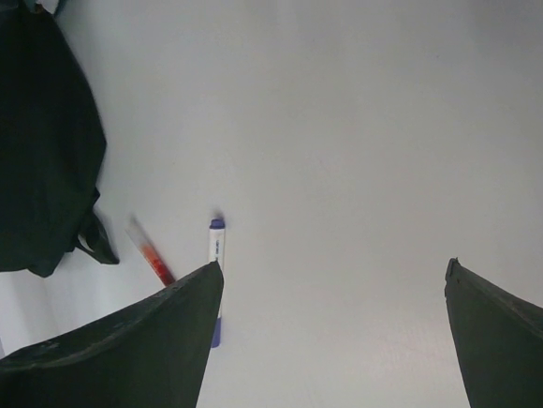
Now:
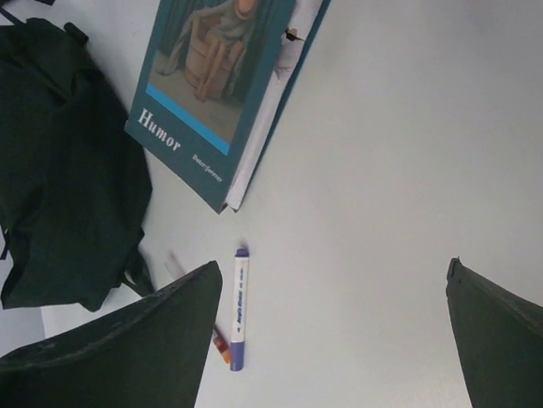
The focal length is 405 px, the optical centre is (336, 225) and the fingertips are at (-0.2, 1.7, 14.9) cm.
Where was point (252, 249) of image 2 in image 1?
[228, 220]
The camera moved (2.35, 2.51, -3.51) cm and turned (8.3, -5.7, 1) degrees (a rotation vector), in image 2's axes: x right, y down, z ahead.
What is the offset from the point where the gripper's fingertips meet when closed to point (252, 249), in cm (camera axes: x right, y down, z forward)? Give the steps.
Same point in image 1: (228, 220)
Lens distortion: small
Corrected for the turn = (228, 220) rotated by (-8.3, 5.7, -1) degrees = (270, 280)
Shift in y = 280 − 249 = 31 px
Pixels from centre = 280 − 225 = 55 px
Depth = (focal length × move down − pixels from centre × move ahead) ÷ shift = (405 × 2.51 − 55 × (-3.51)) ÷ 31 = (1016.55 − (-193.05)) ÷ 31 = 1209.6 ÷ 31 = 39.0 cm
Right of the camera = (x − centre x) × depth ÷ focal length = (252 − 336) × 39.0 ÷ 405 = -8.1 cm
Down from the camera = (y − centre y) × depth ÷ focal length = (249 − 225) × 39.0 ÷ 405 = 2.3 cm
From the fingertips = (right, down, depth) − fingertips = (-8.1, 2.3, 39.0) − (-0.2, 1.7, 14.9) = (-7.9, 0.6, 24.1) cm
Is that point where the fingertips would close? no
